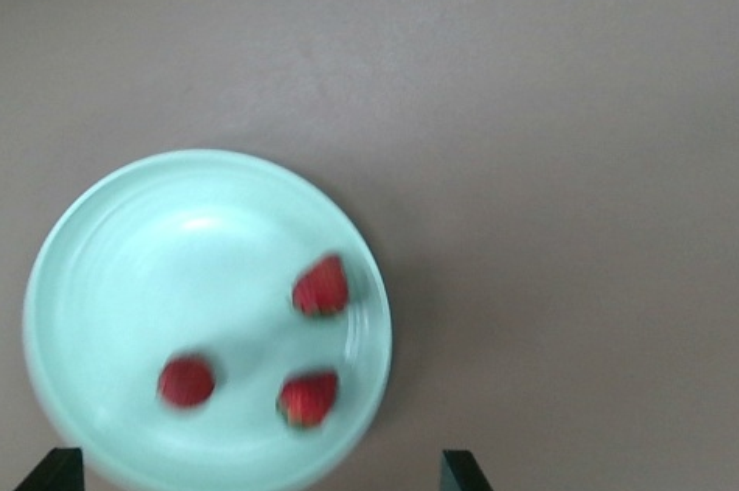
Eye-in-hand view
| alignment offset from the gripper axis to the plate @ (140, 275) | Left 8.1 cm, up 2.3 cm |
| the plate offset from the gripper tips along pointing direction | 18.0 cm |
